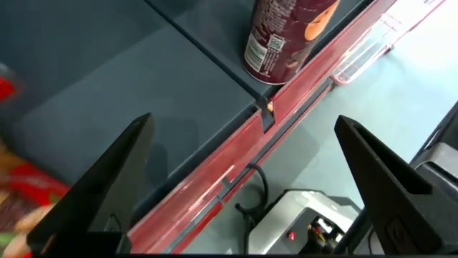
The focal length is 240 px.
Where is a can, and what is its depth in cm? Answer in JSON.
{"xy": [290, 21], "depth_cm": 17.8}
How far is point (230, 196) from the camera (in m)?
1.04
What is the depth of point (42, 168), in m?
0.19
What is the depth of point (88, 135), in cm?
20.8
